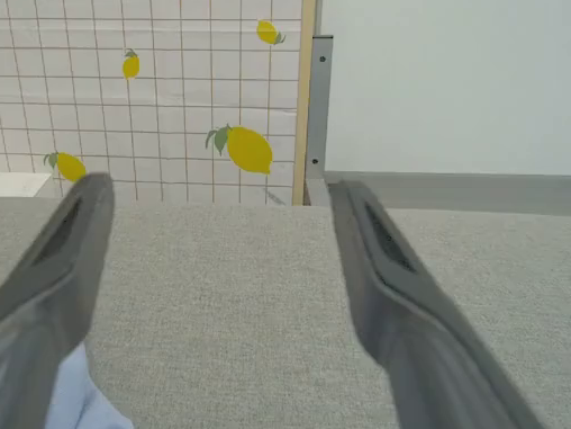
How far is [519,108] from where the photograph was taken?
44.98 inches

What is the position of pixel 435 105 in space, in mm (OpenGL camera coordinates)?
(295, 218, -1131)

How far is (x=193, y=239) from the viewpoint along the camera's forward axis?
41.8cm

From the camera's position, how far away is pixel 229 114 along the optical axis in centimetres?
92.9

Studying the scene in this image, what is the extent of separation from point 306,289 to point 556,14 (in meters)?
0.933

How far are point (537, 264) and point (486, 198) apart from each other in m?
0.849

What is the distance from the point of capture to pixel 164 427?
267 mm

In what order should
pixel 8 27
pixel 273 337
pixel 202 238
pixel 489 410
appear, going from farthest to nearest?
pixel 8 27, pixel 202 238, pixel 273 337, pixel 489 410

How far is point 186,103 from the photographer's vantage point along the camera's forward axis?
36.14 inches

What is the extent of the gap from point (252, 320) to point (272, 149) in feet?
2.128

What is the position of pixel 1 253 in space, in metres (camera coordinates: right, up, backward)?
(-0.203, -0.030, -0.379)

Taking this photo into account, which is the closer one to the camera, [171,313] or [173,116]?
[171,313]

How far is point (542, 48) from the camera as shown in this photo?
108.3 centimetres

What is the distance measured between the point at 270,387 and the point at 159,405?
57 millimetres

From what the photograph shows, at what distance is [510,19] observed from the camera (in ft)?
3.452

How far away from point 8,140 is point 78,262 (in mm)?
993

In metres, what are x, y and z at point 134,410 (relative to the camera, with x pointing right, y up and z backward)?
(-0.073, -0.094, -0.272)

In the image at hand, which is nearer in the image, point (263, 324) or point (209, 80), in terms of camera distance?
point (263, 324)

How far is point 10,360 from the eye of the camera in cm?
6.3

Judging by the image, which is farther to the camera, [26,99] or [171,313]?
[26,99]

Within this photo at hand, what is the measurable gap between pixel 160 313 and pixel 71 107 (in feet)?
2.281

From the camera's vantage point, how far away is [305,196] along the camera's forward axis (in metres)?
1.038

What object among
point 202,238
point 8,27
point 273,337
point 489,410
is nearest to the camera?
point 489,410
